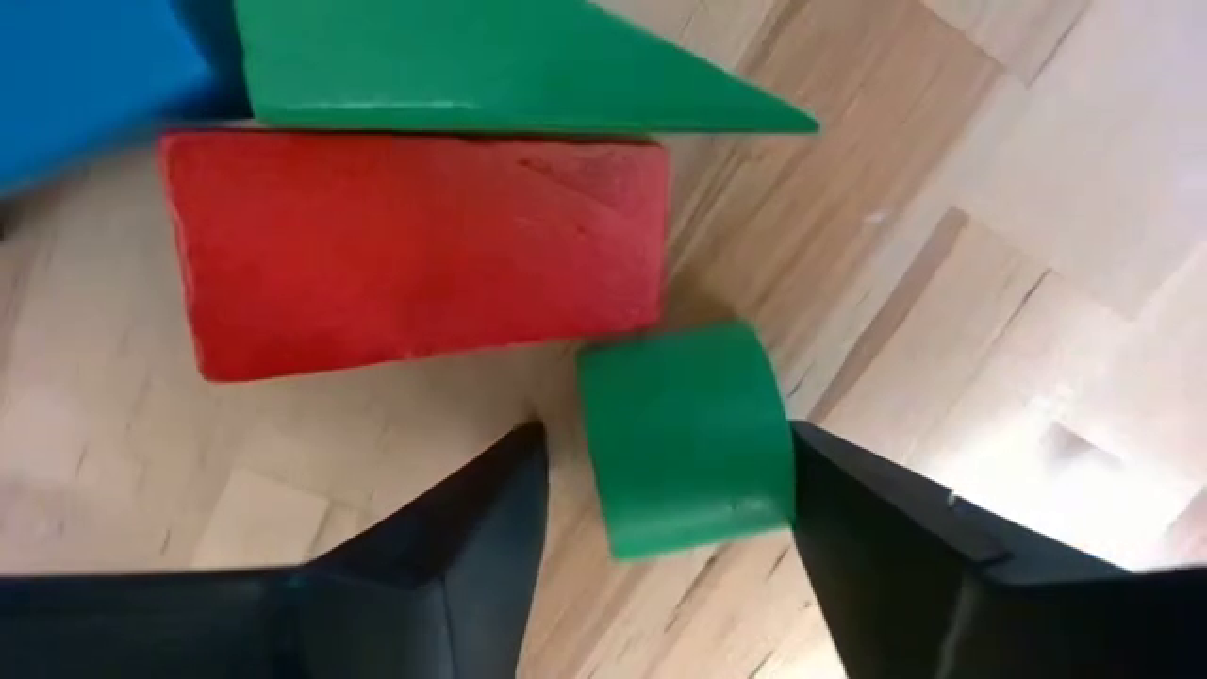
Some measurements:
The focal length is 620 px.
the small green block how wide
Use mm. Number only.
29
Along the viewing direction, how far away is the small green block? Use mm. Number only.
89
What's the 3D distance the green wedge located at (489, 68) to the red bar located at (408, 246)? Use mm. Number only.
24
